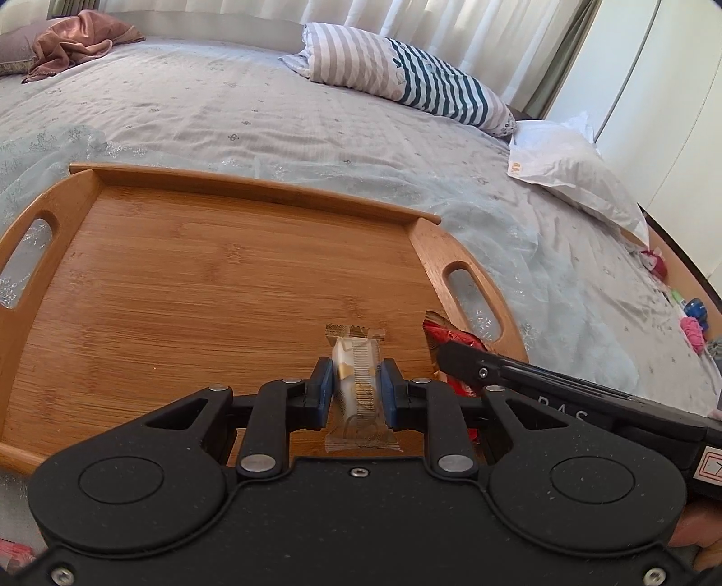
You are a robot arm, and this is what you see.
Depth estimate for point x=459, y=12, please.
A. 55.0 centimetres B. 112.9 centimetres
B.
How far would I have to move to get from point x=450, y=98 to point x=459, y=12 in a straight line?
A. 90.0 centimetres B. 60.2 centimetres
B.
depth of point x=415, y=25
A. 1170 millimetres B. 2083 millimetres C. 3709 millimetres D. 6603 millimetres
A.
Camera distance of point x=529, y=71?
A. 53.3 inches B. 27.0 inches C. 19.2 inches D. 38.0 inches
A.
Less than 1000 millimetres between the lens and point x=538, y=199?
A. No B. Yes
B.
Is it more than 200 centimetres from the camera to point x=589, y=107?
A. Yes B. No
B.
